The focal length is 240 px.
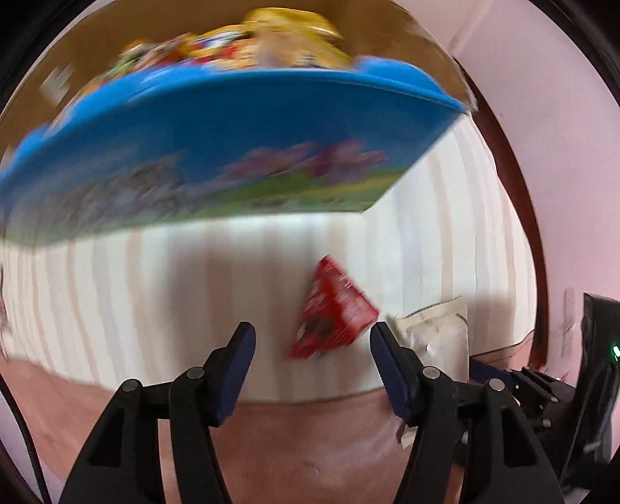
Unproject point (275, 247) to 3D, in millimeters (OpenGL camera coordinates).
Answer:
(-22, 9, -151)

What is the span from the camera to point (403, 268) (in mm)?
163

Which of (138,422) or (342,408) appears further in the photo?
(342,408)

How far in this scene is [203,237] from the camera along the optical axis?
14.3cm

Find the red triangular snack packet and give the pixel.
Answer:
(333, 314)

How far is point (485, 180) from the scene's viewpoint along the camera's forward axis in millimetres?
179

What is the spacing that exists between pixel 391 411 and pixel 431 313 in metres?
0.09

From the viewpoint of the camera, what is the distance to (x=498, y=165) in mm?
1071

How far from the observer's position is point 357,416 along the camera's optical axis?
0.15 meters

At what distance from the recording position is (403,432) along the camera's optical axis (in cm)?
15.1

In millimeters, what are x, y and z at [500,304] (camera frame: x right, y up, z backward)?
(182, -40, -169)

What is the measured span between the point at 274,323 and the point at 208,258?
0.194 feet

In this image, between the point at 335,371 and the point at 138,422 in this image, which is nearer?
the point at 138,422

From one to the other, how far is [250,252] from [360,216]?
79mm

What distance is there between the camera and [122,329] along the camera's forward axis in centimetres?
13.2

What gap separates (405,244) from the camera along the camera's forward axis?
0.541ft

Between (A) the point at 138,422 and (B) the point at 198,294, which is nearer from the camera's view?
(A) the point at 138,422
